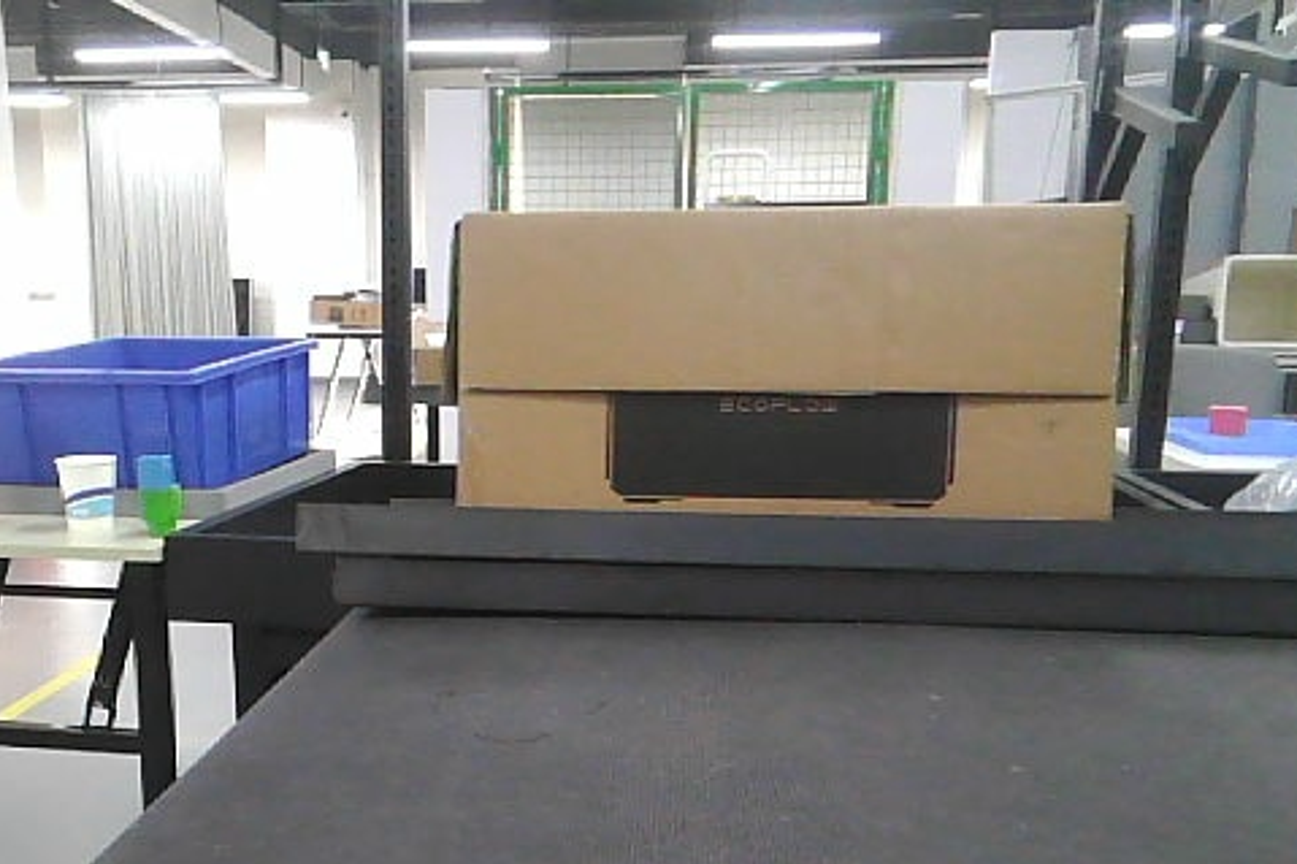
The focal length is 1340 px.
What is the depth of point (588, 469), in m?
0.97
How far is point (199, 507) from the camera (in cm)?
158.6
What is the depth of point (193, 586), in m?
1.42
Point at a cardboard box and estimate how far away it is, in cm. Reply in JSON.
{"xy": [626, 337], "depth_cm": 94.9}
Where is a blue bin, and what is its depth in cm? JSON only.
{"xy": [223, 404], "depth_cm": 164.1}
